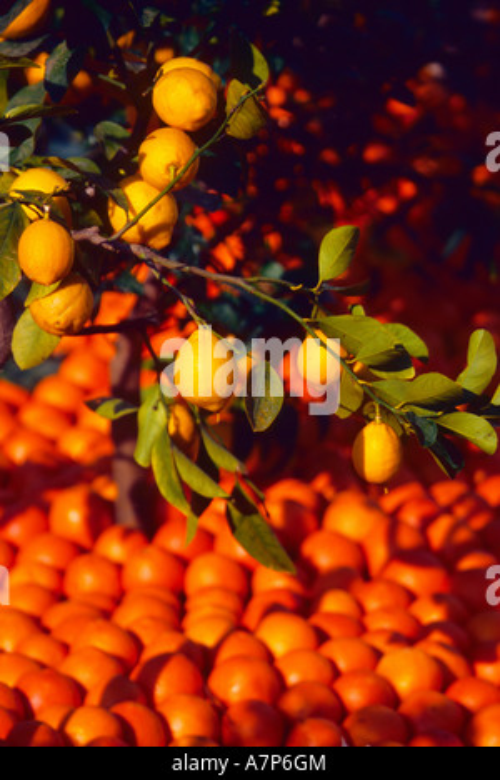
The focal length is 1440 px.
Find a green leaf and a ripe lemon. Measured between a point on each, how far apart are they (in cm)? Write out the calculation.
Green leaf: pixel (257, 534), depth ≈ 137.1 cm
Ripe lemon: pixel (205, 372), depth ≈ 118.2 cm
Difference in the image plane ≈ 15.8 cm
Depth difference = 137.1 - 118.2 = 18.9 cm
Straight-line distance = sqrt(difference in the image plane^2 + depth difference^2) = sqrt(15.8^2 + 18.9^2) = 24.6 cm
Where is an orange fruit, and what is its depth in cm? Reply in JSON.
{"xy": [245, 680], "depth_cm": 162.6}
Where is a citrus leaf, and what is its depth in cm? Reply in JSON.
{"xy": [169, 474], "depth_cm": 128.5}
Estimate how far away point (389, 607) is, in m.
1.815
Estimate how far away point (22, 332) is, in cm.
125.3
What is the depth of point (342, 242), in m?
1.182
